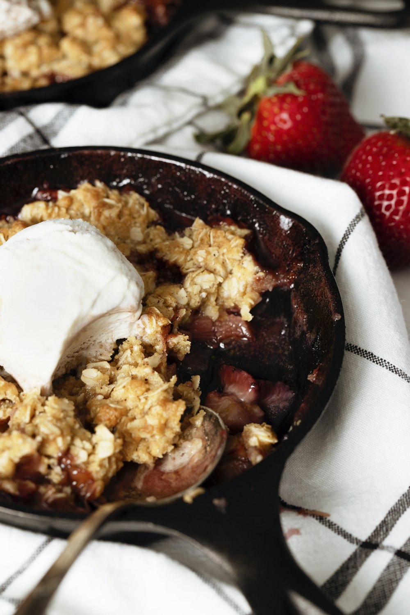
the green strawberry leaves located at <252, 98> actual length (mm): 56
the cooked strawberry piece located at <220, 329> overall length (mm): 21
